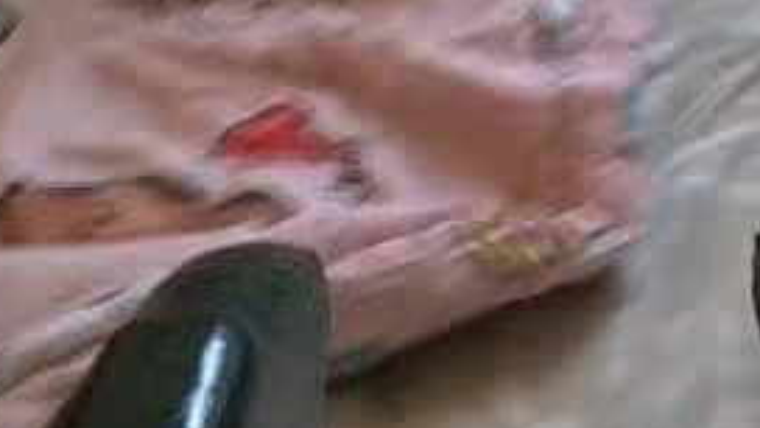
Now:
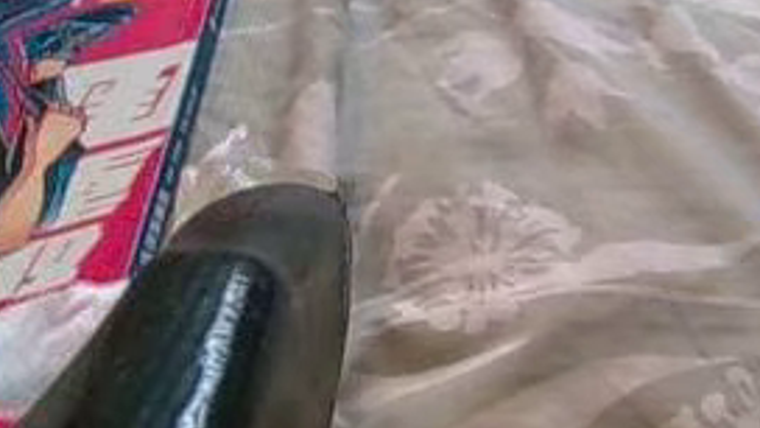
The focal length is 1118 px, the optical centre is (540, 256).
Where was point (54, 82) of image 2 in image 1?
out of view
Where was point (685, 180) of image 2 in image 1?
out of view
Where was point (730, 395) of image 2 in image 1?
out of view
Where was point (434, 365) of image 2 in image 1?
out of view
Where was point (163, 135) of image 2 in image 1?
out of view
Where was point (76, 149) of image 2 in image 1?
out of view
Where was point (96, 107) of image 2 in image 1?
out of view
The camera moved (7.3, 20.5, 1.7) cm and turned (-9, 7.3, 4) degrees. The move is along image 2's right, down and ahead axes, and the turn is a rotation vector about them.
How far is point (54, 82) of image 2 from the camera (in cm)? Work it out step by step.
Match in image 1: out of view, so can't triangulate
Depth ≈ 33.4 cm
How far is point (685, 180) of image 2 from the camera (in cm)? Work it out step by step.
Match in image 1: out of view, so can't triangulate
Depth ≈ 33.7 cm
